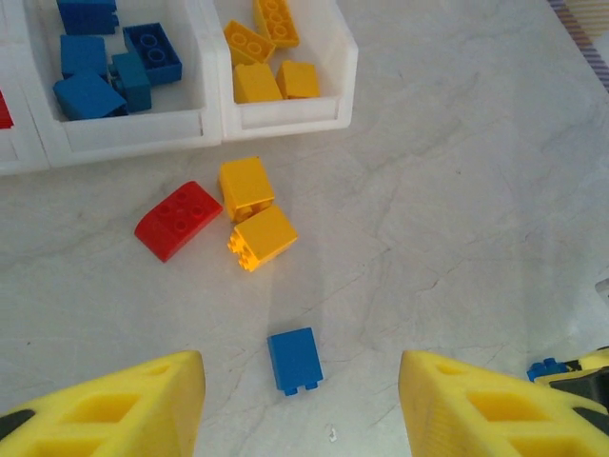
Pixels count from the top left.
Direction check: does moving the blue brick at (86,97) to the yellow lego at (267,233) mean going left or right in the image?
(A) right (B) left
(A) right
To get to the red lego at (178,218), must the blue brick at (86,97) move right or left in the picture?
(A) left (B) right
(B) right
Compared to the blue lego at (292,349), does the red lego at (178,218) lie to the left or the right in this wrist-camera image?
(A) right (B) left
(B) left
width of the blue lego at (292,349) less than 0.76 inches?
(A) Yes (B) No
(B) No
With respect to the picture, does the blue brick at (86,97) head down or up to reach the yellow lego at (267,233)?
(A) down (B) up
(A) down
The blue lego at (292,349) remains still. In the picture, must the blue brick at (86,97) travel down or up to get to it?
(A) down (B) up
(A) down
